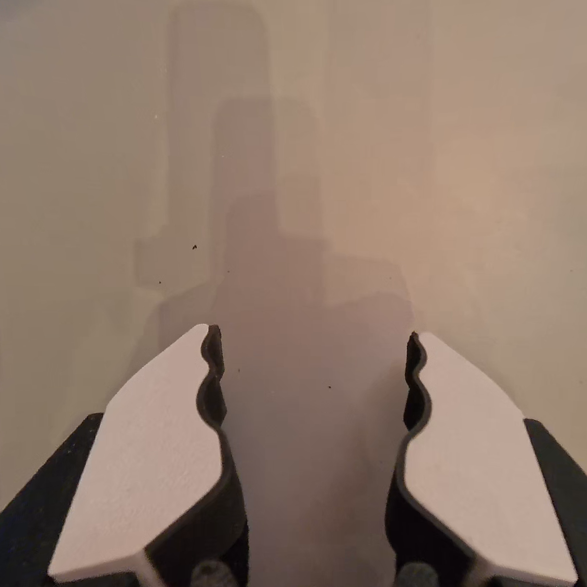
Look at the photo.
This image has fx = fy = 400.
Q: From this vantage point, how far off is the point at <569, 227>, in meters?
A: Along the camera's viewing axis, the point at <569, 227> is 0.163 m out.
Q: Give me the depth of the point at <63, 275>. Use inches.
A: The camera is separated from the point at <63, 275> by 7.6 in.
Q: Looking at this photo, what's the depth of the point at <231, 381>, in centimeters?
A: Measured from the camera, the point at <231, 381> is 16.3 cm away.
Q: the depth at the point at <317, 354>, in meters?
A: Looking through the camera, the point at <317, 354> is about 0.161 m away.
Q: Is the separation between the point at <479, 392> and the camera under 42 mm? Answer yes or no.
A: No
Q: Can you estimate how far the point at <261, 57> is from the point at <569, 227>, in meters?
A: The actual distance between the point at <569, 227> and the point at <261, 57> is close to 0.164 m.
